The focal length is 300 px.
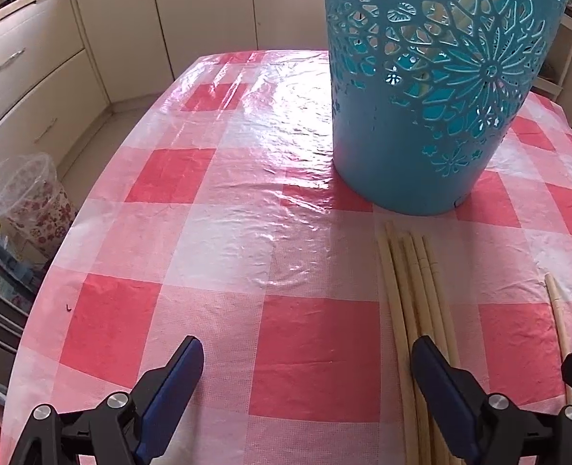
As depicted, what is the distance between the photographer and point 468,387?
7.0cm

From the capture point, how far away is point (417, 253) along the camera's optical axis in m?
0.15

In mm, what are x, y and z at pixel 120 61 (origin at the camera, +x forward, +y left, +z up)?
(989, 728, 758)

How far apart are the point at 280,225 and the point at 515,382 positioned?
0.498 ft

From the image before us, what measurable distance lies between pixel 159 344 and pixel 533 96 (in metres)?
0.51

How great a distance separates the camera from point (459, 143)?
11.7cm

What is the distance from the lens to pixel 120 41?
0.91 m

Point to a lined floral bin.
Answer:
[37,206]

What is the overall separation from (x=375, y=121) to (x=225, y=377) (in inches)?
5.31

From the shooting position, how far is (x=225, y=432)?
9.9cm

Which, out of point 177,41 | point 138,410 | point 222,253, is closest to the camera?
point 138,410

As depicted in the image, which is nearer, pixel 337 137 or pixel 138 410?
pixel 138 410

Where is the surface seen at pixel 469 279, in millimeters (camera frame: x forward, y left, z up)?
(137, -99, -24)

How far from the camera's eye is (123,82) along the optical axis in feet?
3.54

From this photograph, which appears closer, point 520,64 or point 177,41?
point 520,64

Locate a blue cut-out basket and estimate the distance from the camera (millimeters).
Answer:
[432,86], 98 millimeters

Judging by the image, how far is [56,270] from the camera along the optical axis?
14.9 cm

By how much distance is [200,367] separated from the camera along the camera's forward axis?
0.11m

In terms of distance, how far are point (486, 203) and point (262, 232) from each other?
152 millimetres
